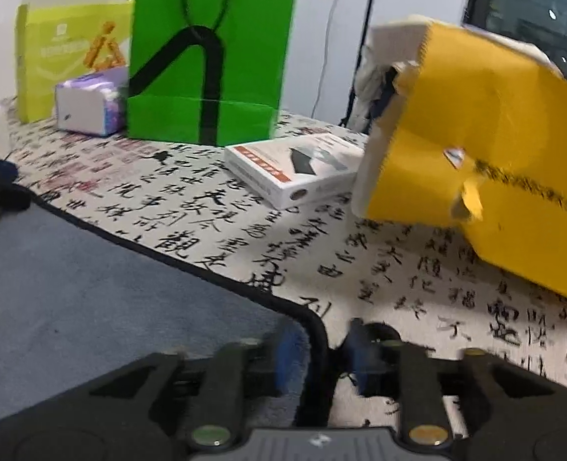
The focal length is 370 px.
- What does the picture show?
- It shows a speckled tabletop with a grey, black-edged mat, a small white box, a bright green bag or panel, and a large yellow item.
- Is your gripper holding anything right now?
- No, nothing that I can see.
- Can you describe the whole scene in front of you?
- I'm looking across a light surface with dark speckles, with a grey mat edged in black on the left and my dark gripper blurred at the bottom. Further back are a yellow-green package, a small white and purple box, a bright green bag or panel with a black shape on it, and a flat white box with a printed top. A large yellow item that looks like a torn envelope or bag stands on the right, beside something white.
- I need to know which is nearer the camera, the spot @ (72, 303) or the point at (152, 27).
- The spot @ (72, 303)
